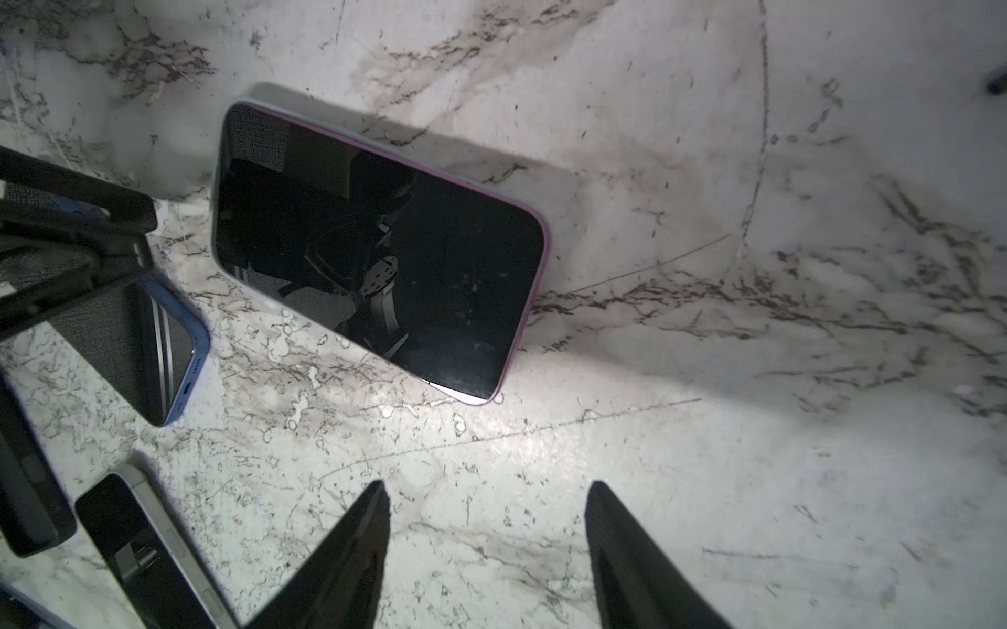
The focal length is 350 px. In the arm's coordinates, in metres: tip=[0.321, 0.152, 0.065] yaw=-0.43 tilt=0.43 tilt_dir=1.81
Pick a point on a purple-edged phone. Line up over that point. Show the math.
Purple-edged phone: pixel (383, 245)
Spot straight below the gripper: (521, 416)
Gap right in the image ≈ -0.051 m
Gap up in the image ≈ 0.066 m
Image right, in the arm's axes = (cos(yaw), sin(yaw)) = (cos(-0.43), sin(-0.43)) = (0.909, -0.417)
Image up, in the arm's axes = (-sin(yaw), cos(yaw)) = (0.417, 0.909)
Move = gap right * image right + gap up * image up = -0.051 * (0.909, -0.417) + 0.066 * (0.417, 0.909) = (-0.019, 0.081) m
Goal = tip + move = (0.321, 0.152) + (-0.019, 0.081) = (0.302, 0.233) m
Distance to move = sqrt((-0.019)^2 + 0.081^2) = 0.083 m
Already lined up (within 0.02 m)? 0.083 >= 0.02, so no
